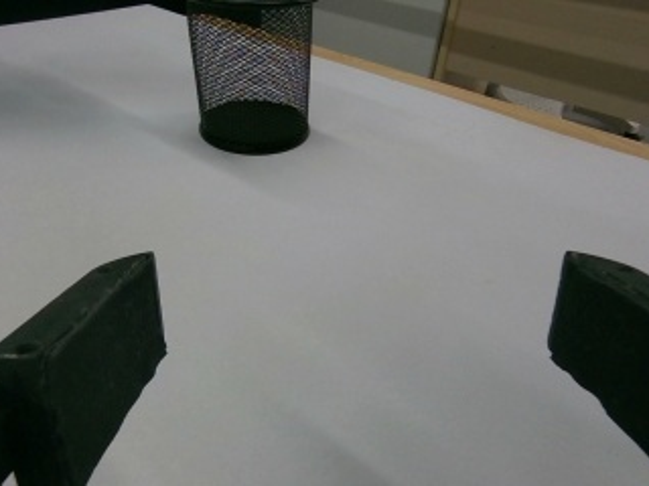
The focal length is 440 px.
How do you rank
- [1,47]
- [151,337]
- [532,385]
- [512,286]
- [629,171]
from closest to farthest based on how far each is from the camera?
1. [151,337]
2. [532,385]
3. [512,286]
4. [629,171]
5. [1,47]

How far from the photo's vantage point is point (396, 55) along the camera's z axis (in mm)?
1492

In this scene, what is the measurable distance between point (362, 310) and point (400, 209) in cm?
8.9

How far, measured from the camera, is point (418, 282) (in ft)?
0.718

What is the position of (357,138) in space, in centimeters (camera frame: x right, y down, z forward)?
(2.6, -8.0, 33.9)

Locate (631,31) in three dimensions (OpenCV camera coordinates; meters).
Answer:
(0.783, -0.541, 1.127)

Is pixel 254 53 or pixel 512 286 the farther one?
pixel 254 53

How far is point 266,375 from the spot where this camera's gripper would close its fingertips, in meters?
0.080

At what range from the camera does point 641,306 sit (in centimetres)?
7.5

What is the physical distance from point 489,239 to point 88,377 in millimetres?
226

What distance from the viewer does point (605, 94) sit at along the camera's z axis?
123.7 cm

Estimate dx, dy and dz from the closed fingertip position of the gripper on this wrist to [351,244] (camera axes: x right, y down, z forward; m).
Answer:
(0.008, -0.006, 0.126)

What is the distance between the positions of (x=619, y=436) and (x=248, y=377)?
0.139 meters

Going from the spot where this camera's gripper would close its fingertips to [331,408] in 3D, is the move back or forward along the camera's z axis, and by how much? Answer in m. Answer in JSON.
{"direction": "forward", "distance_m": 0.050}

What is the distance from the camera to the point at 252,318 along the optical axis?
0.193 meters

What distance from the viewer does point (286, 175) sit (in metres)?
0.289

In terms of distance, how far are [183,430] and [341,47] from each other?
1.635 meters

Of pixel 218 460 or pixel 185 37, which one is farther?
pixel 185 37

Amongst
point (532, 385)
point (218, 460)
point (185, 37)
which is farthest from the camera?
point (185, 37)

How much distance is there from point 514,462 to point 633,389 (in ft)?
0.296

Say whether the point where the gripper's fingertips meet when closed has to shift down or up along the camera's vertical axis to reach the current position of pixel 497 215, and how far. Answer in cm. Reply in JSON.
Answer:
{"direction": "up", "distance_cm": 2.3}

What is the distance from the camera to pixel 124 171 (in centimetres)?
27.8

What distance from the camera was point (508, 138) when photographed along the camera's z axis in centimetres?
35.9

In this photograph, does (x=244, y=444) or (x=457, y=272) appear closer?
(x=244, y=444)

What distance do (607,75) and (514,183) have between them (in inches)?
46.93

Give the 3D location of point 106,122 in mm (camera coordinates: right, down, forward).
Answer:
(-165, -92, 330)

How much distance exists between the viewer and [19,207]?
0.241 meters
